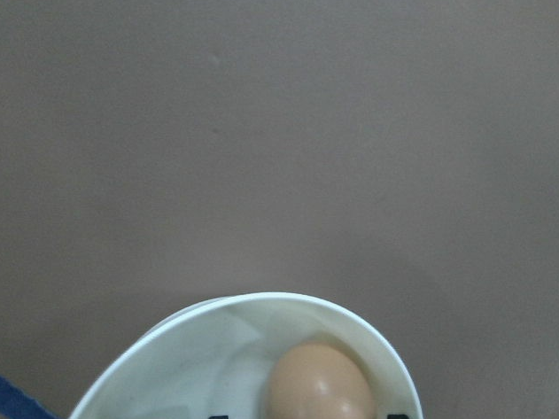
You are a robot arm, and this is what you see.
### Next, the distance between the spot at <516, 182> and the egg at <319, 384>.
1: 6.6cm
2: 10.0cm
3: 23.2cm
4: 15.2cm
4

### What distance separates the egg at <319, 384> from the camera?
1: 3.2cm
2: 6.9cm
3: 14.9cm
3

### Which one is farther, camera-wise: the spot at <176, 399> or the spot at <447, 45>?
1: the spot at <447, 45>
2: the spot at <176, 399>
1

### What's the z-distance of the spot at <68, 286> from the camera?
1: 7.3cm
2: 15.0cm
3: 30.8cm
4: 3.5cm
2

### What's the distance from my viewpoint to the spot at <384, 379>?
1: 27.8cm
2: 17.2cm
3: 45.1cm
2

